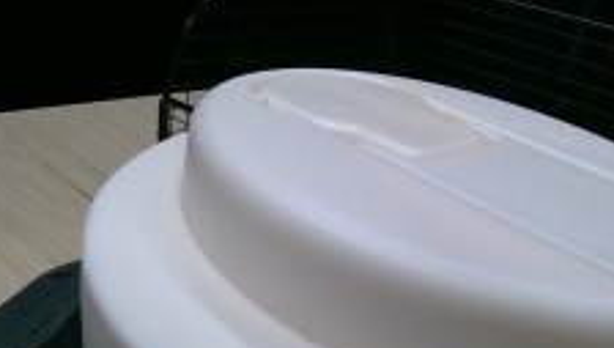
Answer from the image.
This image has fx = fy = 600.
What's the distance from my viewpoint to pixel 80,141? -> 504 millimeters, roughly.
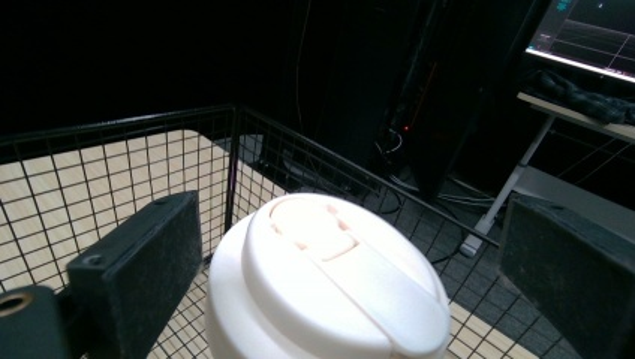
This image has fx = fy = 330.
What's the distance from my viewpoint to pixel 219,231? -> 369 millimeters, roughly.
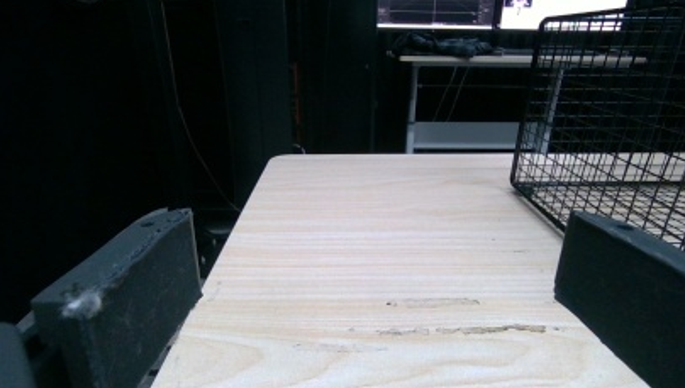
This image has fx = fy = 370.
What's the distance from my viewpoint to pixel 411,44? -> 1480 millimeters, roughly.
